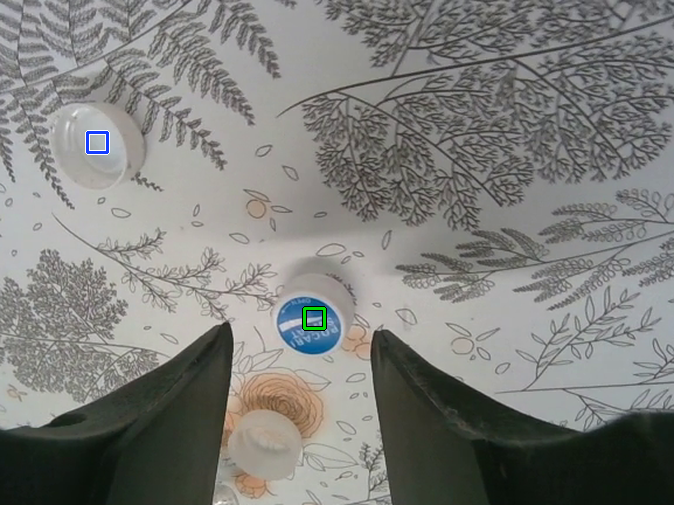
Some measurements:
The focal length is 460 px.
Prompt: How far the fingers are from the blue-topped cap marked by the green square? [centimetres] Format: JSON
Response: {"result_cm": 2.0}

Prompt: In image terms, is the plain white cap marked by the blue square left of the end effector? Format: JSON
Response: {"result": true}

